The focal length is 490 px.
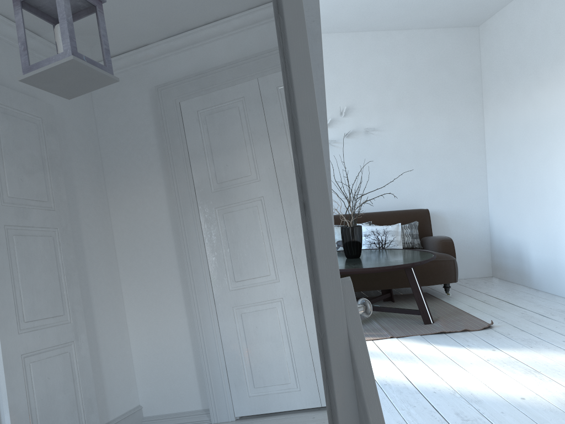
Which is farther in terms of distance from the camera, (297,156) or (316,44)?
(316,44)

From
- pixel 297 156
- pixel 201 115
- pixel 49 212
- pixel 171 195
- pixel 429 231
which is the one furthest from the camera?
pixel 429 231

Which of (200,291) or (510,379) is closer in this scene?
(200,291)

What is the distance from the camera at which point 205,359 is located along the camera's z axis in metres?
0.55

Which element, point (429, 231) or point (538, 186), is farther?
point (429, 231)

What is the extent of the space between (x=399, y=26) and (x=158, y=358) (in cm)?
544

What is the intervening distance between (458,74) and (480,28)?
21.8 inches

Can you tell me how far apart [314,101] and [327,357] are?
0.35 m

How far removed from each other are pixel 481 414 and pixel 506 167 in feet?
11.7

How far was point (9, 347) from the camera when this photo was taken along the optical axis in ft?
1.41

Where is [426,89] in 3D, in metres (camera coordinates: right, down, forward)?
(1.60, -1.46, 5.44)

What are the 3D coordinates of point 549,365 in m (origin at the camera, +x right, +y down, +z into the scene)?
(1.49, 0.81, 2.73)

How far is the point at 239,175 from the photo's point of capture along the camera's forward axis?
1.99 feet

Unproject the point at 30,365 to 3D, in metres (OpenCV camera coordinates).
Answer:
(-0.23, 0.13, 0.44)

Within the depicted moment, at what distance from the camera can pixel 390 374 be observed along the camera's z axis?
277cm

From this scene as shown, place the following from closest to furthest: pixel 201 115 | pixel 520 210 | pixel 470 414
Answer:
1. pixel 201 115
2. pixel 470 414
3. pixel 520 210

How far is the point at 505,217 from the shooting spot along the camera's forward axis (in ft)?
17.0

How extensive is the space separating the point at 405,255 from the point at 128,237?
373 cm

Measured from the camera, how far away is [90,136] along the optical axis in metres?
0.49

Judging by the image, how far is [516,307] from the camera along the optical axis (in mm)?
4092

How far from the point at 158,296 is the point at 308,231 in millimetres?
231

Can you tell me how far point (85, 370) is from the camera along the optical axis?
467 millimetres

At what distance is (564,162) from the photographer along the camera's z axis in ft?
13.7
